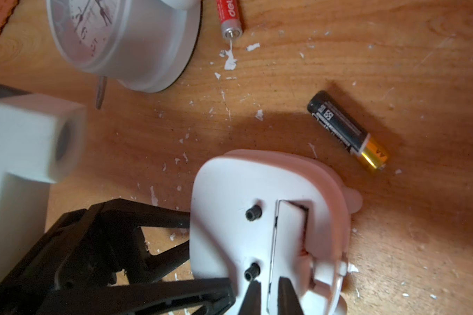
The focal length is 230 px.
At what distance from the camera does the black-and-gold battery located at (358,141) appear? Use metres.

approximately 0.118 m

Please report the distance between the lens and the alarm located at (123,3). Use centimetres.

approximately 13.8 cm

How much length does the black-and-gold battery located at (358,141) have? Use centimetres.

approximately 4.9 cm

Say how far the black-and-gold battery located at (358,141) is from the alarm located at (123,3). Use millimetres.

approximately 154 mm

